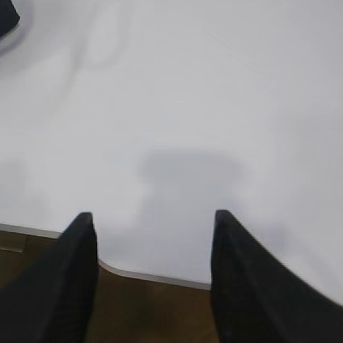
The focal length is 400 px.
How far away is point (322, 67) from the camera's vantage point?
18.80 inches

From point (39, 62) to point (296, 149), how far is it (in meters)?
0.304

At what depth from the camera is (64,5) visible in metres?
0.511

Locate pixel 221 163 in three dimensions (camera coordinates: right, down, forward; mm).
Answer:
(50, -8, 398)

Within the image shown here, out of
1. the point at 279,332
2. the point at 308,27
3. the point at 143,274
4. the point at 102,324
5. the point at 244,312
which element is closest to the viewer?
the point at 279,332

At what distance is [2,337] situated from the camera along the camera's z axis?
6.2 cm

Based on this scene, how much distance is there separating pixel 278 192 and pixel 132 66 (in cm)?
21.9

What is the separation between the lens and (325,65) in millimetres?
480

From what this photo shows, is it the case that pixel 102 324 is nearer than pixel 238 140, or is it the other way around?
pixel 238 140

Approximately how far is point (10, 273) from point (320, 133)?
34.87 inches

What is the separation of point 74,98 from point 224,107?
165 mm

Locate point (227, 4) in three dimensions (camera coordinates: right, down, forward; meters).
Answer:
(0.075, -0.225, 0.531)

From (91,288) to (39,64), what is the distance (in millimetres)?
400

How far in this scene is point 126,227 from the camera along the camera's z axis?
35.7 centimetres

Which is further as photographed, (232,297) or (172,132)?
(172,132)

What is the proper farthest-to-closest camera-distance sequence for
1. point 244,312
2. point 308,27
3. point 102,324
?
point 102,324 → point 308,27 → point 244,312

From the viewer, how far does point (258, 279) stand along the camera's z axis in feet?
0.272

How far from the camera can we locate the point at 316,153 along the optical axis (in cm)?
41.3

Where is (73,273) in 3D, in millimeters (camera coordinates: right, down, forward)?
(-22, 23, 88)

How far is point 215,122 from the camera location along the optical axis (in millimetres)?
425

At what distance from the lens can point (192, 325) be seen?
3.335 feet

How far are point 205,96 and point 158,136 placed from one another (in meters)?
0.078
